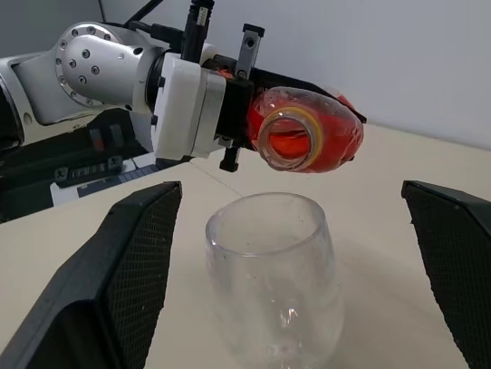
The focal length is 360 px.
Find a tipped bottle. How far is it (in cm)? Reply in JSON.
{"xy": [311, 126], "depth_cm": 18.1}
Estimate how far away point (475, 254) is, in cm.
6.9
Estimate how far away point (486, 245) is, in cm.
6.6
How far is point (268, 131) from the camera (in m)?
0.189
